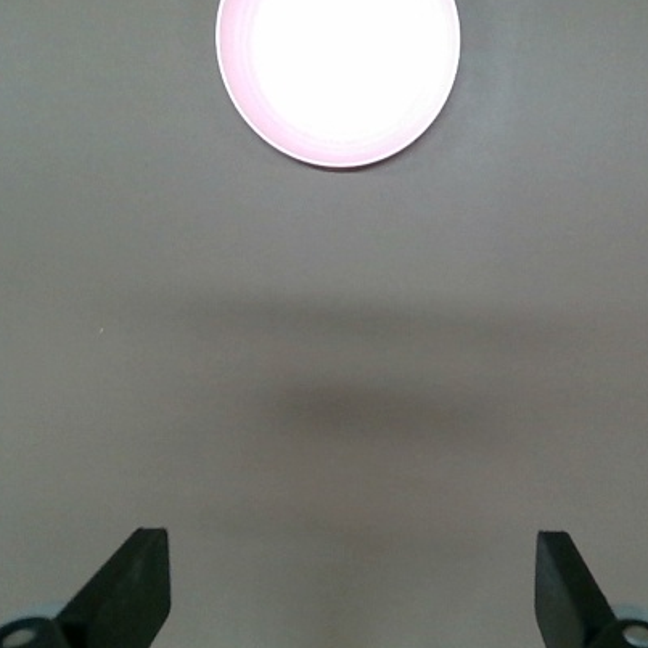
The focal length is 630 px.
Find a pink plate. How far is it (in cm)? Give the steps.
Pixel: (336, 34)
Edge pixels: (216, 41), (459, 41)
Size in pixels = 459 - 216 = 243 px
Physical size: about 19.7 cm
Distance = focal length * physical size / size in pixels = 630 * 19.7 / 243 = 51.1 cm
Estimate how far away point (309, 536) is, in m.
0.615
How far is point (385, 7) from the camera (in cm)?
50.9
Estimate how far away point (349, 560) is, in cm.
61.9
